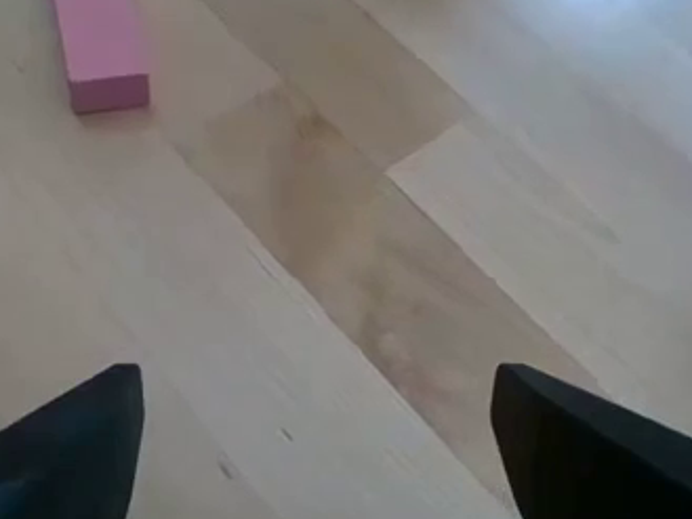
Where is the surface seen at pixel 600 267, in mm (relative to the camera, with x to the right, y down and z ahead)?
(77, 3, 220)

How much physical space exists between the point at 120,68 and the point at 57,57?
32 mm

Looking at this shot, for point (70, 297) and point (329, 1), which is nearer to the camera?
point (70, 297)

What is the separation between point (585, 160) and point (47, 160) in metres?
0.17

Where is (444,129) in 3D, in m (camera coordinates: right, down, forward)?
(0.032, -0.043, 0.236)

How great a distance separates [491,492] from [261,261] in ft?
0.28

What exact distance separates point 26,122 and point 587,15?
0.21m

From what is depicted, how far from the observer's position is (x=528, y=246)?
8.60 inches

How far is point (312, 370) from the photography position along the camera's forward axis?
182 millimetres

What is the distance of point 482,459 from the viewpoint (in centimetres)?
18.0

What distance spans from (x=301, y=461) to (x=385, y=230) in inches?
2.97

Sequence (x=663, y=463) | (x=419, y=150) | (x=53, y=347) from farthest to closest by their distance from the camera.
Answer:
(x=419, y=150)
(x=53, y=347)
(x=663, y=463)

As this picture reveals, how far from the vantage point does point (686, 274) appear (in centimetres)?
22.6

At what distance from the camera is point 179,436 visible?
0.17 m

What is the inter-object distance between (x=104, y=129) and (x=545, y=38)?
0.17 metres

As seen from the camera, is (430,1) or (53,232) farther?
(430,1)

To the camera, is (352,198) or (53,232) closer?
(53,232)

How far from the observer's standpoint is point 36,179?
0.19 metres

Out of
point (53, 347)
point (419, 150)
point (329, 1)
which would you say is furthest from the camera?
point (329, 1)

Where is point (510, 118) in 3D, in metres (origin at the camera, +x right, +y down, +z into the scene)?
(0.055, -0.048, 0.245)

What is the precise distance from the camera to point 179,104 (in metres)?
0.22

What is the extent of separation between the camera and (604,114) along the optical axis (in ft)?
0.84

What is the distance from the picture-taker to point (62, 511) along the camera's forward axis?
68 mm
